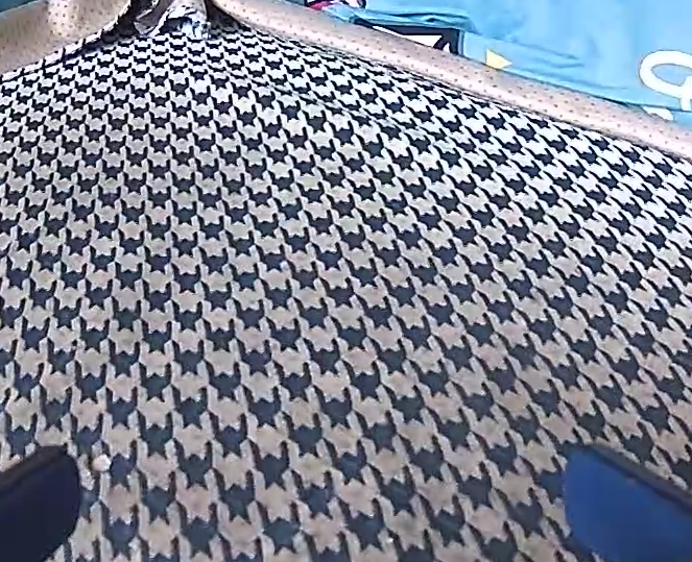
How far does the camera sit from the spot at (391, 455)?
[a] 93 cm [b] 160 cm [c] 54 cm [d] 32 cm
d
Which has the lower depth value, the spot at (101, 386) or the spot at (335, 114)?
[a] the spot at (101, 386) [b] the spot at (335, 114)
a
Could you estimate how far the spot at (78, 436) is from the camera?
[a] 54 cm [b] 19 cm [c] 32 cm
c
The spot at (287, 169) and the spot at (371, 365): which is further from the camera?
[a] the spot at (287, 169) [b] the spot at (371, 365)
a
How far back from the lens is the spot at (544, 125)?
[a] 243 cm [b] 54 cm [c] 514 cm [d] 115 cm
b
